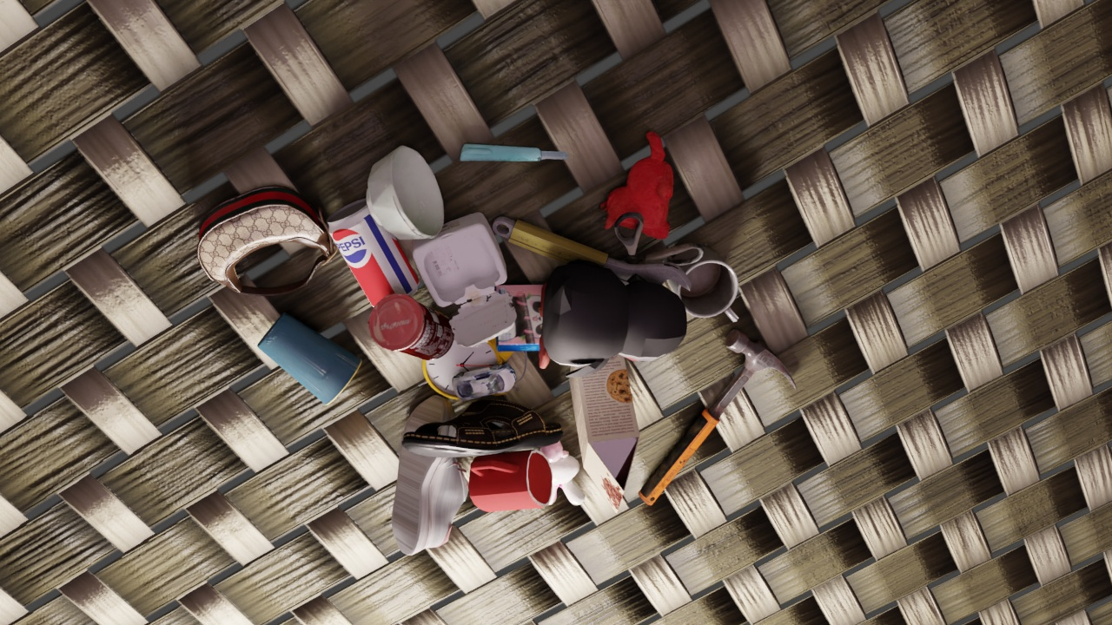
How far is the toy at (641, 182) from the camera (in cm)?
102.9
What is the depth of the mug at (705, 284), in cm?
110.5
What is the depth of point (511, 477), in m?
1.122
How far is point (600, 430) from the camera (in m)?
1.057
